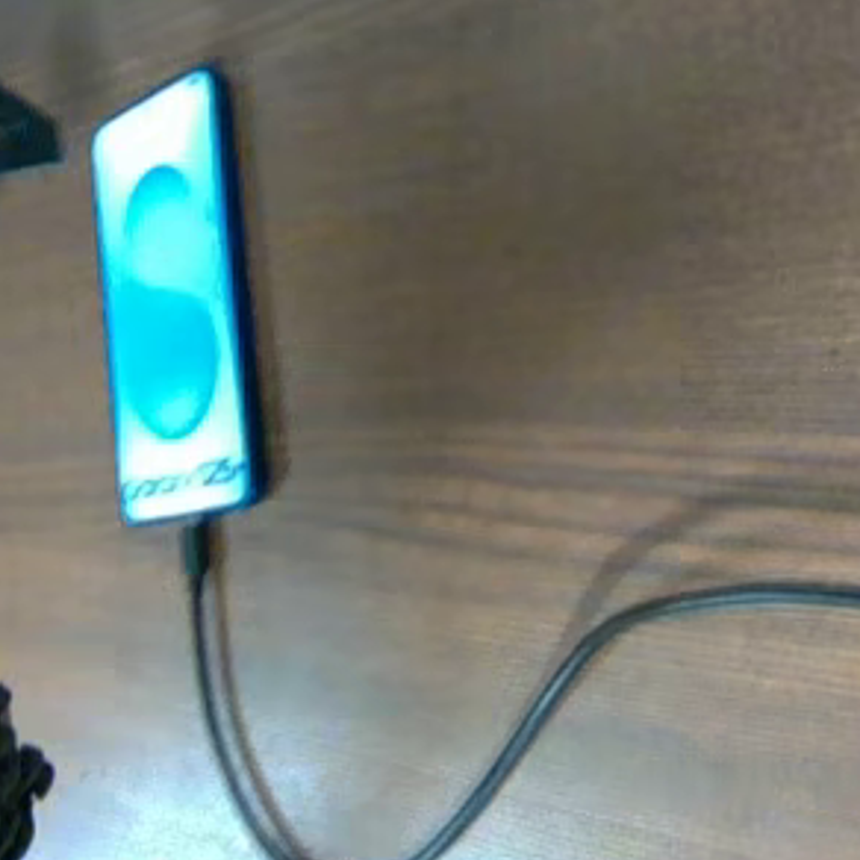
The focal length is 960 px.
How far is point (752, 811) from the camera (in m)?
0.232
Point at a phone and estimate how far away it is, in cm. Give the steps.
Location: (187, 413)
Endpoints: (153, 94), (196, 516)
Size in pixels = sqrt((196 - 153)**2 + (516 - 94)**2) = 424 px
Physical size ~ 15.8 cm
Depth = focal length * physical size / size in pixels = 960 * 15.8 / 424 = 35.8 cm
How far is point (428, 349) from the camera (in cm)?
29.3
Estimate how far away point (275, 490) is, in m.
0.327
